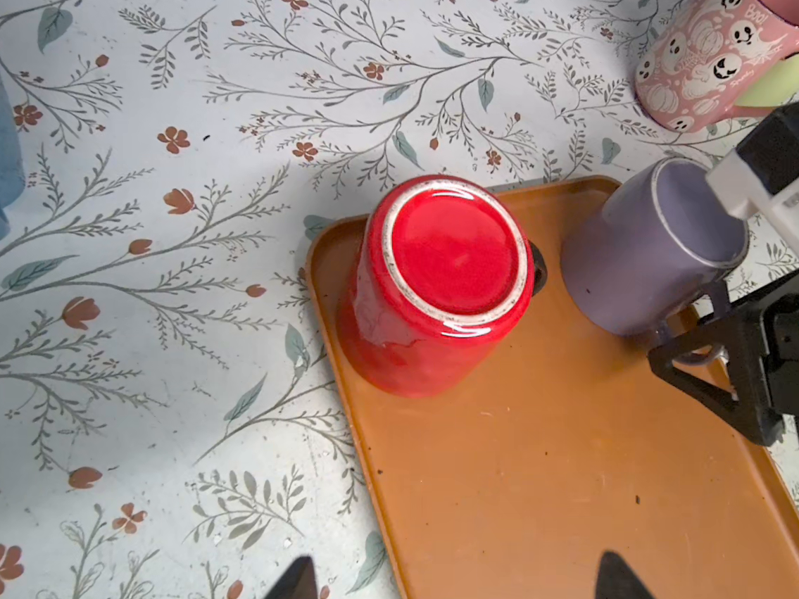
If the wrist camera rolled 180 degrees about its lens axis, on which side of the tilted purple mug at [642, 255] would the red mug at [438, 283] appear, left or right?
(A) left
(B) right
B

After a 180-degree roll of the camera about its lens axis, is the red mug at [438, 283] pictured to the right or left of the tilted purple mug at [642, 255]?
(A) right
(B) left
A

